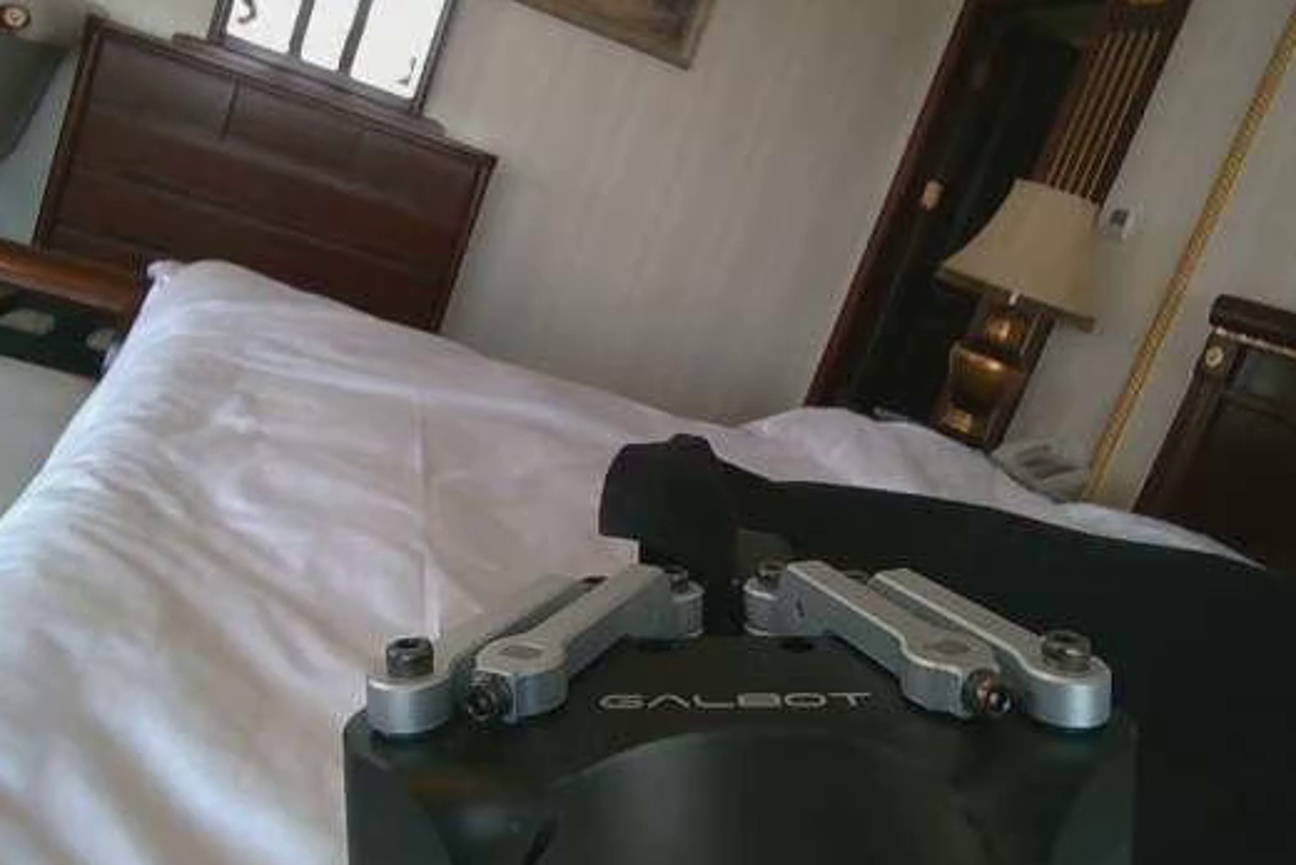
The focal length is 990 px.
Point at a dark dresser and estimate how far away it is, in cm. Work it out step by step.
Position in the image: (203, 153)
Edge pixels: (63, 130), (469, 228)
Size in pixels = √((469 − 63)² + (228 − 130)²) = 418 px
True size ≈ 112.4 cm
Depth = focal length × true size ÷ size in pixels = 990 × 112.4 ÷ 418 = 266.2 cm
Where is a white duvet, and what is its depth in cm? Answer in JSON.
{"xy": [295, 482], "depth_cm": 89.3}
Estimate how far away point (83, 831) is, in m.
0.460
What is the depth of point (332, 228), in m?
2.890
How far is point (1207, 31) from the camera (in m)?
2.624
